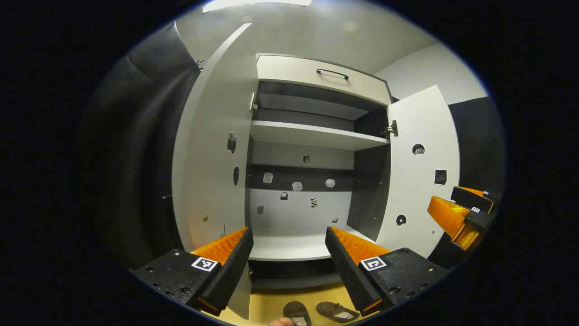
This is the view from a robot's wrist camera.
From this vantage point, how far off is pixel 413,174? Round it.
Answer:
0.29 m.
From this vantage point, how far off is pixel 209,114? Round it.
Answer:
0.11 m.
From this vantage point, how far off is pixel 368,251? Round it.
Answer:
0.08 m.
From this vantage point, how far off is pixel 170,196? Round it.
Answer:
0.47 m.
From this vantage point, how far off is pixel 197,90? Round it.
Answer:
0.09 m.
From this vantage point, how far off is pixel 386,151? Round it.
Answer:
0.42 m.
